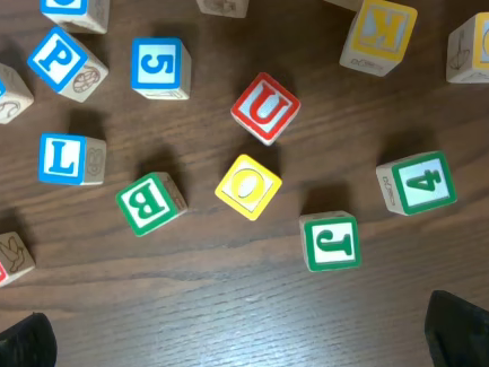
1. fingertips to the red-lettered cube @ 265,108, forward component along the tool axis only? I need it in mm. Just the number.
144
2. up or down, gripper frame, gripper line to the red-lettered cube @ 265,108, how far
I need it in mm. Just the number. Count up as positive.
32
3. Is the red-lettered cube @ 265,108 located at the right of the gripper, in this picture?
yes
